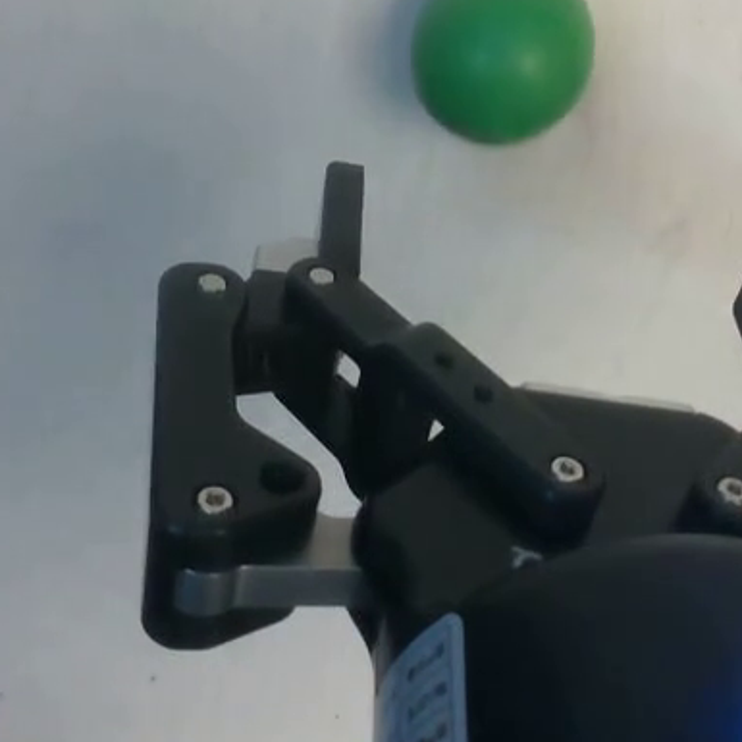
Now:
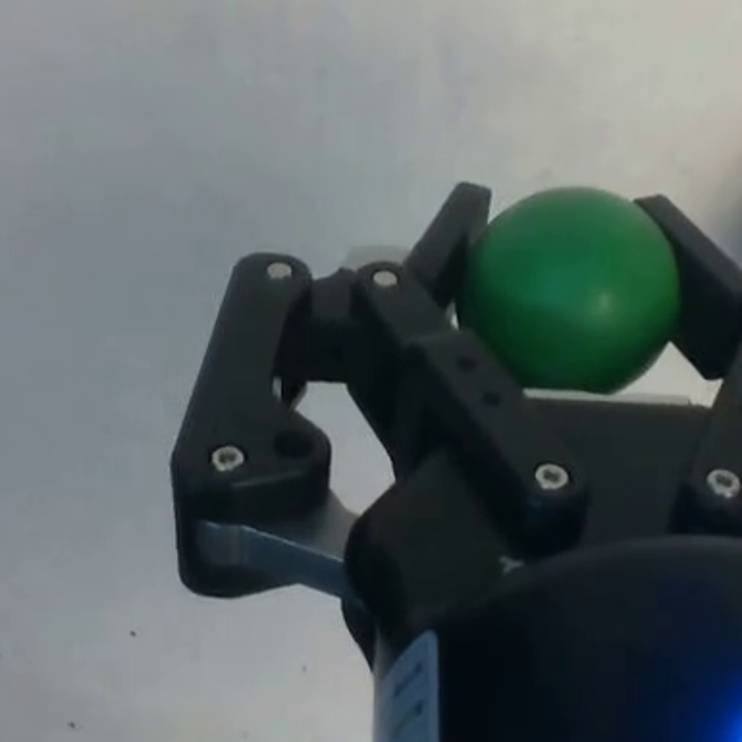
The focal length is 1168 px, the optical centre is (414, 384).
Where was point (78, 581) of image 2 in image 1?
[86, 629]
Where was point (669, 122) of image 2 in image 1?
out of view
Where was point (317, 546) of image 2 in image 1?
moved
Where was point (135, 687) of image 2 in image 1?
[142, 733]
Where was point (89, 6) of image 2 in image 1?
[155, 10]
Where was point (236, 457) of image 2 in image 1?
moved
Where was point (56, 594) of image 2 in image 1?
[61, 642]
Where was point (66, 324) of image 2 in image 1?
[96, 365]
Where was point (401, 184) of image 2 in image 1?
[508, 227]
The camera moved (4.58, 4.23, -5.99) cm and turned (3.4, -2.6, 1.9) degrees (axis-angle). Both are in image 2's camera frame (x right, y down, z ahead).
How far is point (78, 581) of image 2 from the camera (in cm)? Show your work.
Match in image 1: (86, 629)
Lens distortion: small
With the camera's turn undone = (86, 629) rotated by (-3.4, 2.6, -1.9) degrees = (148, 709)
Disparity in y = 709 - 581 = 128 px
Pixels from centre = 709 - 384 = 325 px
Depth = (focal length · move down - pixels from centre · move ahead) / disparity = (1168 · 4.23 - 325 · (-5.99)) / 128 = (4940.64 - (-1946.75)) / 128 = 6887.39 / 128 = 53.8 cm
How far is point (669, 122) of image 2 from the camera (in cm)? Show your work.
Match in image 1: out of view, so can't triangulate
Estimated depth ≈ 38.2 cm
